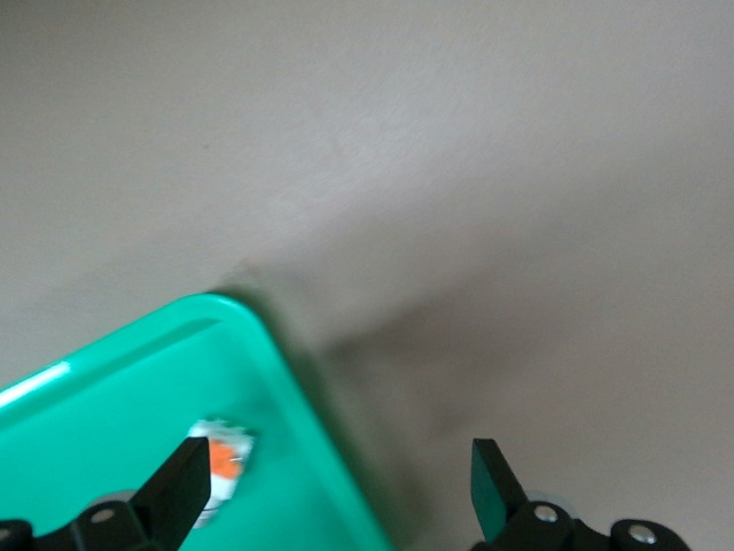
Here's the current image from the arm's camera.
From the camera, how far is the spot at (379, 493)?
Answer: The spot at (379, 493) sits about 29.9 centimetres away.
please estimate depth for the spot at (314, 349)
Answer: About 28.2 centimetres.
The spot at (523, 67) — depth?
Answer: It's 24.9 centimetres away.
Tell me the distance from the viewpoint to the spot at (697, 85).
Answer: Maybe 24.8 centimetres.
